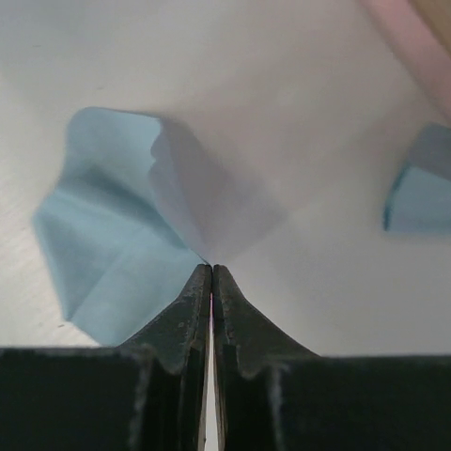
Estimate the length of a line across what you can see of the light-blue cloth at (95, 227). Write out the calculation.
Actual span ≈ 7.7 cm
Edges: (40, 242), (183, 204)
Span in pixels = √((183 - 40)² + (242 - 204)²) = 148 px
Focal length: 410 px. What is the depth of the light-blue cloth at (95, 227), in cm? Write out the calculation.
Depth = focal length · actual span / span in pixels = 410 · 7.7 / 148 = 21.3 cm
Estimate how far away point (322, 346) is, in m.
0.225
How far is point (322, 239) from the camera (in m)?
0.219
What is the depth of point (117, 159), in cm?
21.0
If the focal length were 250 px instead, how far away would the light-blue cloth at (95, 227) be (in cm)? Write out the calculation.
Depth = focal length · actual span / span in pixels = 250 · 7.7 / 148 = 13.0 cm
